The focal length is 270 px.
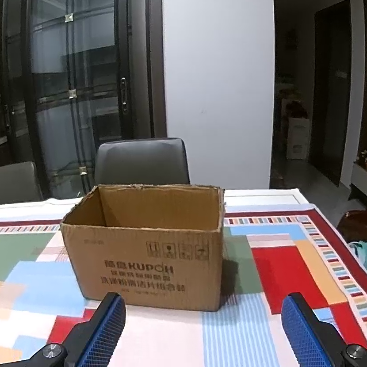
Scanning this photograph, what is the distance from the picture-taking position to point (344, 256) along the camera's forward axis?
1.544ft

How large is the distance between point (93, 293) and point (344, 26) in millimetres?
3155

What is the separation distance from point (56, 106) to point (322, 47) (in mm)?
3007

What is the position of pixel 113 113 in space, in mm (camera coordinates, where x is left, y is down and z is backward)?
(420, -426, -1578)

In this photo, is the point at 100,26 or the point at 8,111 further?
the point at 8,111

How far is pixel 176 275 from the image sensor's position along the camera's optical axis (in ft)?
1.16

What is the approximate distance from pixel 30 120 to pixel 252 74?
4.552 feet

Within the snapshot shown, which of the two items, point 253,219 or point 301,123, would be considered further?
point 301,123

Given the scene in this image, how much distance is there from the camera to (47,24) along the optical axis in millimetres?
1361

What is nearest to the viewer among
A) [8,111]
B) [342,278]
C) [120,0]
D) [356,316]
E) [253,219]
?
[356,316]

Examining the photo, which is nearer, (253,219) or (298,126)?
(253,219)

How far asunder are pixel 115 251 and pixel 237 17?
137.3 cm

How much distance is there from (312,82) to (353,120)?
1104mm

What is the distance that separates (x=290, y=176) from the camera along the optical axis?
2948mm

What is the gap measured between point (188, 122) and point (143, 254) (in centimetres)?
120.0

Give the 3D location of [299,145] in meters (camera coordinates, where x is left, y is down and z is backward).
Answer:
(-1.546, -0.543, -3.415)

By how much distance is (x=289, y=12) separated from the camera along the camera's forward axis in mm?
3199

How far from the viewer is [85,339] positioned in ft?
0.25

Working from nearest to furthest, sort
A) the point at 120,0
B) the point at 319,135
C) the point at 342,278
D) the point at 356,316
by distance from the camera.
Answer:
the point at 356,316 < the point at 342,278 < the point at 120,0 < the point at 319,135

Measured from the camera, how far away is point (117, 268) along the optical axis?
1.210 feet

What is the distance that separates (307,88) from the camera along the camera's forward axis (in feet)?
10.65

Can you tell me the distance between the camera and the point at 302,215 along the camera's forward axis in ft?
2.13

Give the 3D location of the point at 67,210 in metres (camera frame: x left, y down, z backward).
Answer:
(0.351, 0.070, -0.767)
